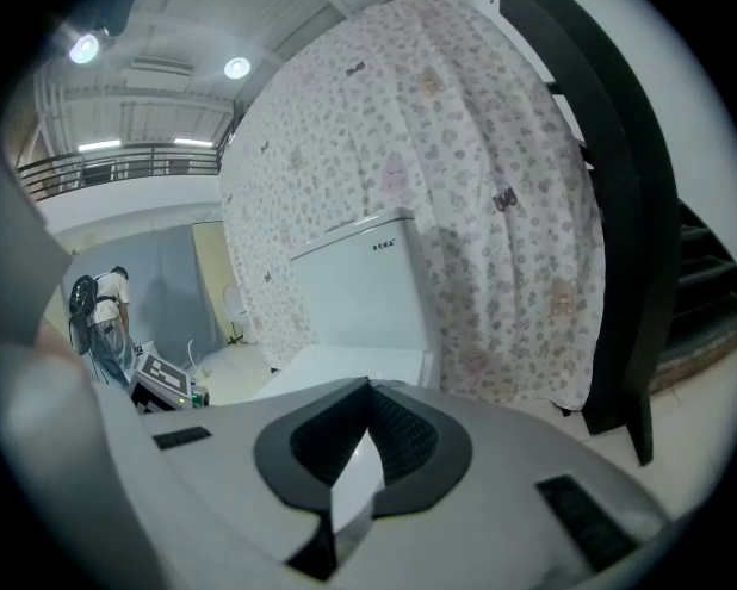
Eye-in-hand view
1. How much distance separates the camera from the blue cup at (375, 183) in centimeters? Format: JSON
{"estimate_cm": null}
